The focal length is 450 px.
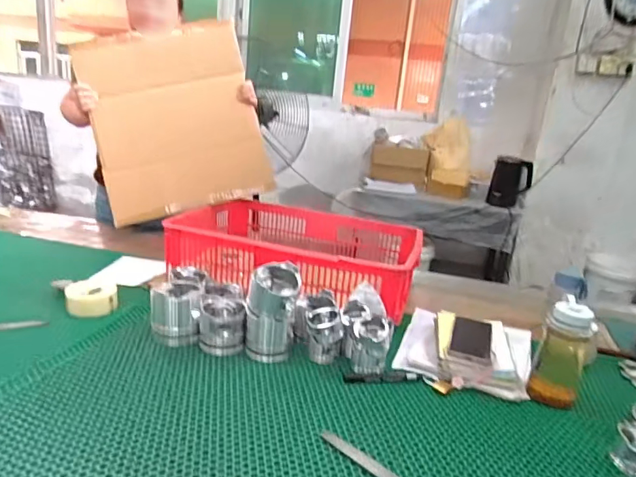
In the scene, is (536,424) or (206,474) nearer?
(206,474)

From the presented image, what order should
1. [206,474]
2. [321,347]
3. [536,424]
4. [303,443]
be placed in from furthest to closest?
[321,347] > [536,424] > [303,443] > [206,474]

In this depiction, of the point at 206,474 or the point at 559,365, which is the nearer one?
the point at 206,474

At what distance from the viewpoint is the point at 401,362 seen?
2.764ft

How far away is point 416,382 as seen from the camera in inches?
30.92

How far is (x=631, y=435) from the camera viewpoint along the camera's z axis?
2.083 feet

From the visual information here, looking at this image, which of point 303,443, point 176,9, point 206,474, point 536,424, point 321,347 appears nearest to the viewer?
point 206,474

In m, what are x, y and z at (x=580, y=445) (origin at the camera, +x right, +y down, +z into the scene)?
(0.397, 0.315, 0.659)

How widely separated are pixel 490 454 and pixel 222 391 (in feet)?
1.365

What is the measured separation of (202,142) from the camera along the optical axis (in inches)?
50.07

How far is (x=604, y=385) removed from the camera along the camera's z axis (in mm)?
877

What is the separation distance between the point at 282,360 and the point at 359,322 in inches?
6.41

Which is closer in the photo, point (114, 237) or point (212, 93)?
point (212, 93)

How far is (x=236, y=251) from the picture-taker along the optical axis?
3.430 ft

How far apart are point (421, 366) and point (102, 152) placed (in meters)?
1.000

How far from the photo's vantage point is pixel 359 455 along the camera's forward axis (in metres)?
0.601

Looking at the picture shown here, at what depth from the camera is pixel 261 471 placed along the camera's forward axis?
1.839ft

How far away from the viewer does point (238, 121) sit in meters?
1.294

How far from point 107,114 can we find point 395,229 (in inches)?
33.88

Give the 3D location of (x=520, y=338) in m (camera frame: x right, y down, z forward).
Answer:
(0.450, 0.222, 0.978)

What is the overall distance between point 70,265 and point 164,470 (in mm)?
978

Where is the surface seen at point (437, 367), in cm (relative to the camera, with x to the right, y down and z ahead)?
(21.9, 23.7, 80.8)

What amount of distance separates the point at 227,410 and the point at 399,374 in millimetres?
311
